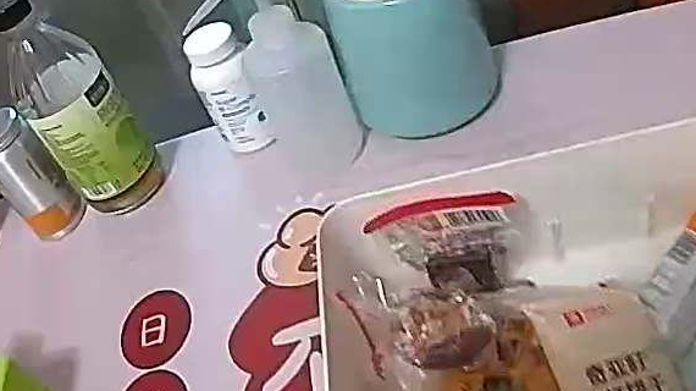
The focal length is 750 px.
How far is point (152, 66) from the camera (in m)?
0.634
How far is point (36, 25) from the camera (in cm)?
49.7
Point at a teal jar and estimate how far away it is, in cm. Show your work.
Location: (419, 65)
Opposite edges: (338, 54), (473, 3)
Span in pixels = √((473 − 338)² + (54 − 3)²) = 144 px
True span ≈ 10.1 cm
Distance = focal length × true span / span in pixels = 750 × 10.1 / 144 = 52.6 cm
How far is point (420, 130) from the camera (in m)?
0.543
